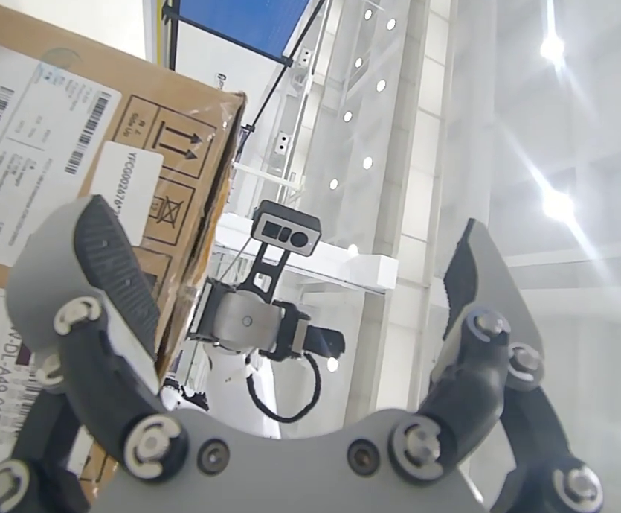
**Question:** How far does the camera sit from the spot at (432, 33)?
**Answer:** ~543.6cm

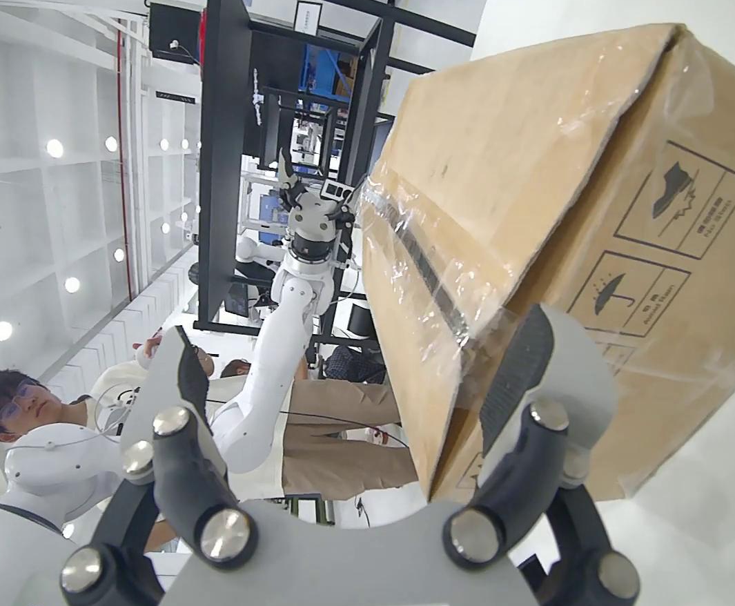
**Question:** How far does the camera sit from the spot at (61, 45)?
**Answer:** ~338.5cm

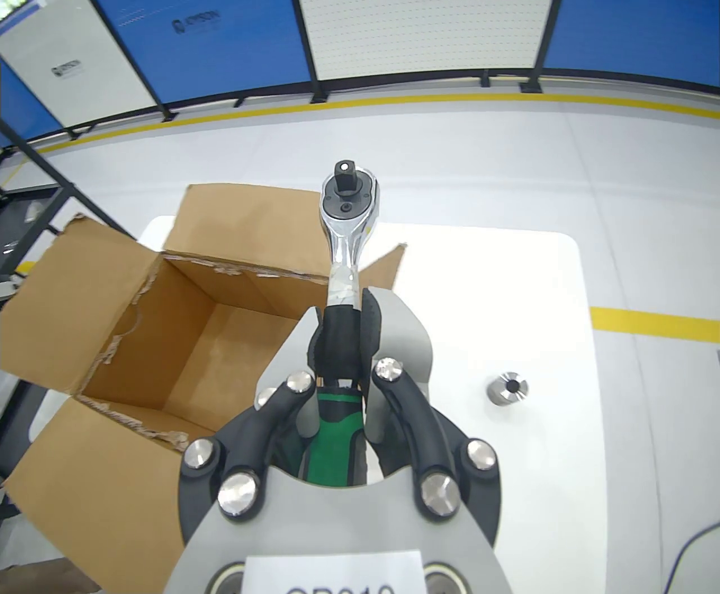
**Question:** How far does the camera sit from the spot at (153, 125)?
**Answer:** ~225.0cm

